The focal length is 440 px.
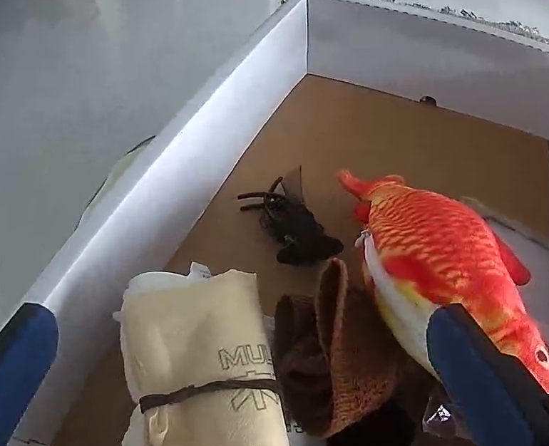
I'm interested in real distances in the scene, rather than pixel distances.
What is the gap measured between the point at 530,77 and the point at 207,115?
31.6 centimetres

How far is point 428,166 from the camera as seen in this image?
14.73 inches

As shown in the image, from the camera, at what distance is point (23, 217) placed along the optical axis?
3.850 ft

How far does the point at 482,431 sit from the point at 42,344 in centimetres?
9.6

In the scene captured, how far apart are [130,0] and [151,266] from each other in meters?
2.17

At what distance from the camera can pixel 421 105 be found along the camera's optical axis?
1.388 ft

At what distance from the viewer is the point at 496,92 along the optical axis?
396 millimetres

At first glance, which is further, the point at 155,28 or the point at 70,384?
the point at 155,28

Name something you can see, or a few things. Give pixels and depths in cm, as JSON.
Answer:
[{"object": "cream cloth roll", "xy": [198, 375], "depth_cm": 17.5}]

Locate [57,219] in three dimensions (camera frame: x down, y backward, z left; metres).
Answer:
(-0.002, -1.164, 0.625)

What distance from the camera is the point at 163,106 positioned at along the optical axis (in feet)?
4.72

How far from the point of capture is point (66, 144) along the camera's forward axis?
4.436 feet

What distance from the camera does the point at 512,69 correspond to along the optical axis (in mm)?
368

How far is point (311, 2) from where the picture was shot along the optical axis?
41.2cm

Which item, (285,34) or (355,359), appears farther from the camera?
(285,34)

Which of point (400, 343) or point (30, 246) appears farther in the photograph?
point (30, 246)

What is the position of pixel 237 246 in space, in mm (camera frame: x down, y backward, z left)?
(18, -329, 27)

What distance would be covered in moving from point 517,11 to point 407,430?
2.10 m
